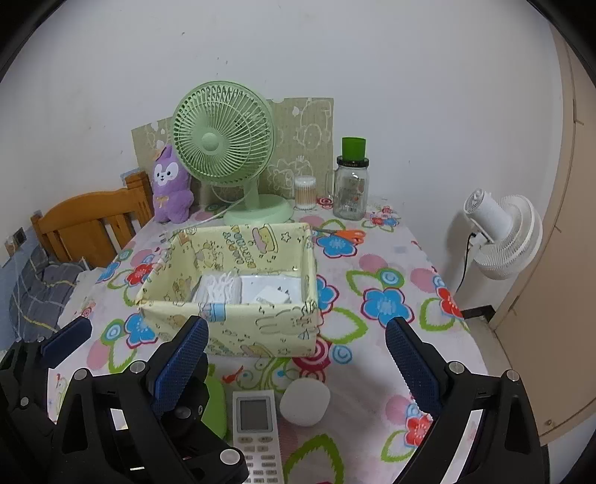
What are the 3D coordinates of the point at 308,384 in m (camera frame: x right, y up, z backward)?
(0.013, -0.135, -0.213)

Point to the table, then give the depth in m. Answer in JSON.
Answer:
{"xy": [373, 357], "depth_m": 0.249}

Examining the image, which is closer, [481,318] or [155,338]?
[155,338]

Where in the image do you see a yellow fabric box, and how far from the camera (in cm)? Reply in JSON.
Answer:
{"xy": [238, 328], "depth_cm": 21.1}

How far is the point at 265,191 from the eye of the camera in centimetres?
63.7

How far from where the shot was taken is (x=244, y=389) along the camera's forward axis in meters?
0.223

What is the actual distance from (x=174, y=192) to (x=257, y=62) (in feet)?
1.322

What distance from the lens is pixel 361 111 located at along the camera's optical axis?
497mm

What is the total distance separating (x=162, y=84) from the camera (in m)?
0.424

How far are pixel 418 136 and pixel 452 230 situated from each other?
1.231ft

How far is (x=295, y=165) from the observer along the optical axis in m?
0.593

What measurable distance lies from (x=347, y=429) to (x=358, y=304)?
0.180 metres

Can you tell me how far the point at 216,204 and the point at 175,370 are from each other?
24.67 inches

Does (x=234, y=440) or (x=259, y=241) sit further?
(x=259, y=241)

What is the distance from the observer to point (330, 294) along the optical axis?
340 mm

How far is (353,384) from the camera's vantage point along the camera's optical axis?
22.4 centimetres

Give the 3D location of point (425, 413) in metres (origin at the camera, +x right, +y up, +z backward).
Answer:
(0.142, -0.175, -0.178)

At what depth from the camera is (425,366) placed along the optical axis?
6.8cm

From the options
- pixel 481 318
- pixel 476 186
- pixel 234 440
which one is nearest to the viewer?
pixel 234 440
